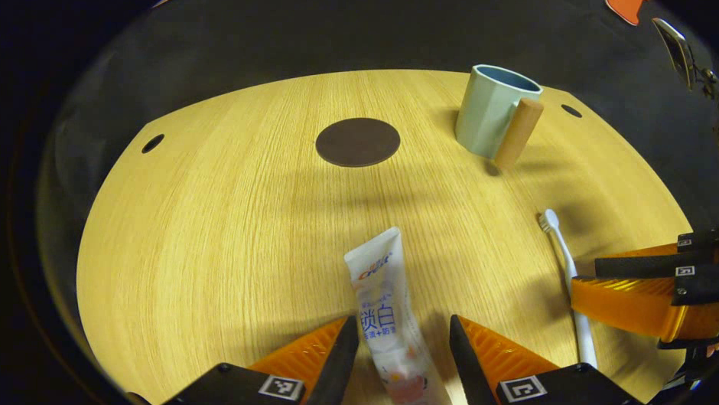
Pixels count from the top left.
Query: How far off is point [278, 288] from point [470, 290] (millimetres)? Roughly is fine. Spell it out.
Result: one hundred fifty-five millimetres
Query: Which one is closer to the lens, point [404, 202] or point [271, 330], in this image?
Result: point [271, 330]
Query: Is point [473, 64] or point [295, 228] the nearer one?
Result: point [295, 228]
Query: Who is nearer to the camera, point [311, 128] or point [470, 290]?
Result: point [470, 290]
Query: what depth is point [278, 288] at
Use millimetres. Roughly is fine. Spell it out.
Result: one hundred eighty-one millimetres
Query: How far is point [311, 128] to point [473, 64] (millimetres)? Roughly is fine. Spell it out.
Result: four hundred two millimetres
